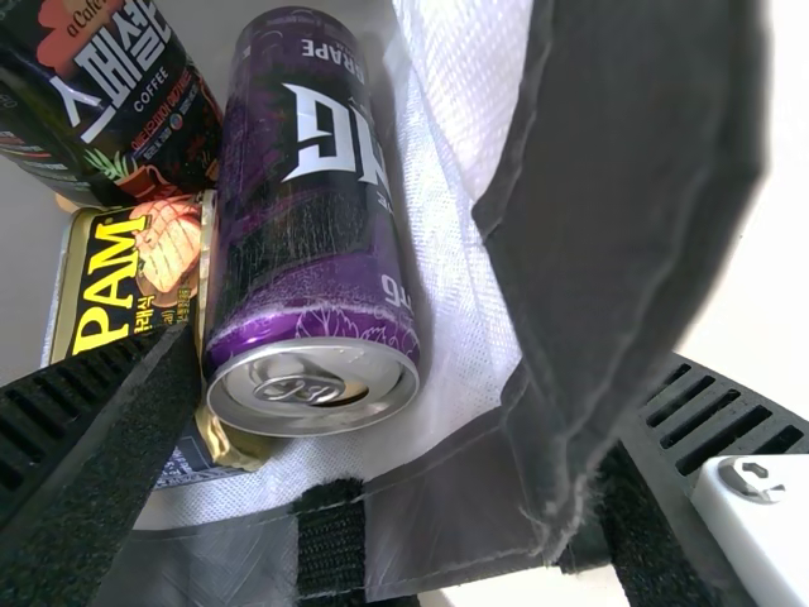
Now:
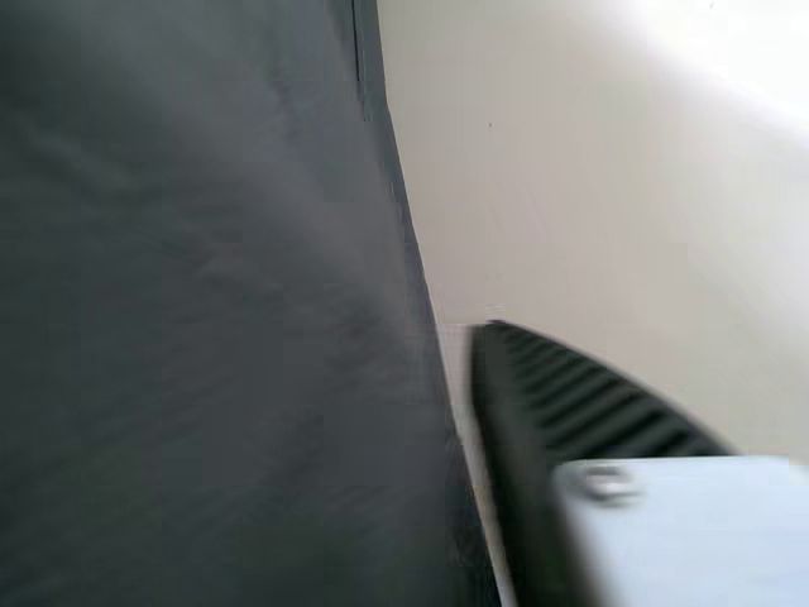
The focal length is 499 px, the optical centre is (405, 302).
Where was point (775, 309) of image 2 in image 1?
out of view
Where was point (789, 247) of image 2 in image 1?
out of view
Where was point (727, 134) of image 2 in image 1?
[779, 132]
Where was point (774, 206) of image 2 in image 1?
out of view
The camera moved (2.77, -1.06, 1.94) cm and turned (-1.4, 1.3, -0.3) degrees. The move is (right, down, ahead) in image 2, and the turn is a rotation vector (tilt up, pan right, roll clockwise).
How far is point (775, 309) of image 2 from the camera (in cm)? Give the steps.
In image 1: out of view, so can't triangulate
Depth by eye ≈ 14.2 cm
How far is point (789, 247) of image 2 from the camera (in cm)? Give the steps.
In image 1: out of view, so can't triangulate
Depth by eye ≈ 14.8 cm
